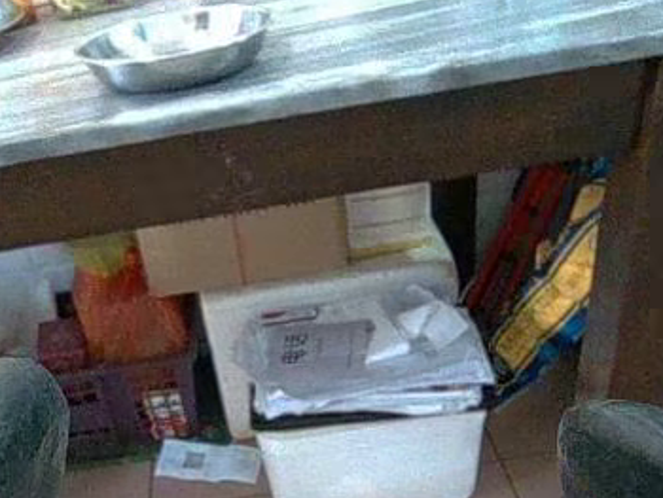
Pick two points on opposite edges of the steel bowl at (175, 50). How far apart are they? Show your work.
Actual size ≈ 13.2 cm
Endpoints: (88, 66), (263, 35)
Apparent size = √((263 − 88)² + (66 − 35)²) = 178 px
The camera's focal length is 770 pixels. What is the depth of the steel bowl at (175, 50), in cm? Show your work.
Depth = focal length × actual size / apparent size = 770 × 13.2 / 178 = 57.1 cm
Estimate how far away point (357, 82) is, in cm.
52.5
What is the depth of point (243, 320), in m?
1.175
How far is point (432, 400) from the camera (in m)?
0.992
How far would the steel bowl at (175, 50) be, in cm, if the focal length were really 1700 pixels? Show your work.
Depth = focal length × actual size / apparent size = 1700 × 13.2 / 178 = 126.1 cm
